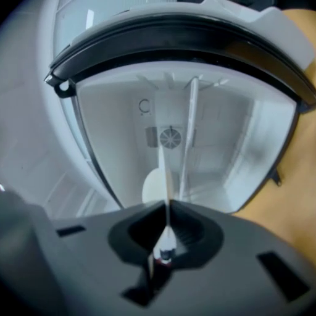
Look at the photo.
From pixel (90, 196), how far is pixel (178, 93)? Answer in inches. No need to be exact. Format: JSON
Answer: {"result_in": 93}
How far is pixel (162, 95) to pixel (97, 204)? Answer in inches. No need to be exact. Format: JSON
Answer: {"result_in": 101}
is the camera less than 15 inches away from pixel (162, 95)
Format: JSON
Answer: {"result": true}
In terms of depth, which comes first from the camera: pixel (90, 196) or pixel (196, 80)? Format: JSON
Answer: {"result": "pixel (196, 80)"}
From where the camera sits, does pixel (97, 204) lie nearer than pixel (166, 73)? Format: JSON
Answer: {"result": false}
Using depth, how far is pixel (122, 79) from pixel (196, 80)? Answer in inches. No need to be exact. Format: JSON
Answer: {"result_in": 4}
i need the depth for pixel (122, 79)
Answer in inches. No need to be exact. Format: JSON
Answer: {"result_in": 4}
